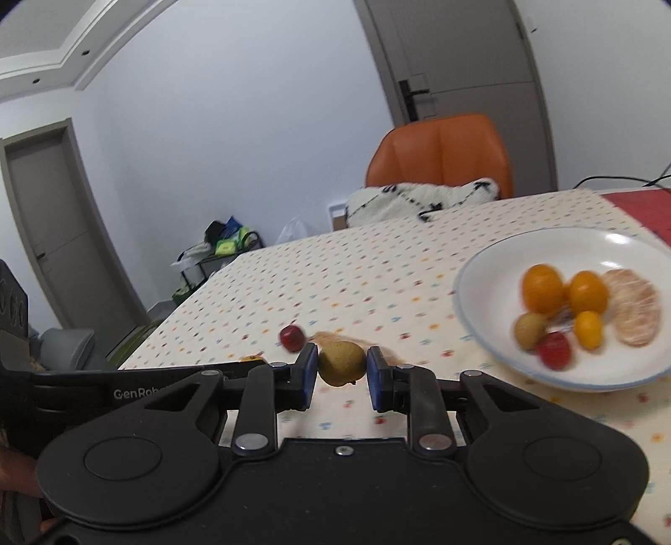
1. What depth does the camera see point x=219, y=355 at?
It's 0.32m away.
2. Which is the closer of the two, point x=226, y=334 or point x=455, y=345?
Pretty sure it's point x=455, y=345.
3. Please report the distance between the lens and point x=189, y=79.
Roughly 1.60m from the viewpoint.
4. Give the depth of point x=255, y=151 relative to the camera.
1.78m.
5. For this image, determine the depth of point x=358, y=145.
About 1.65m.
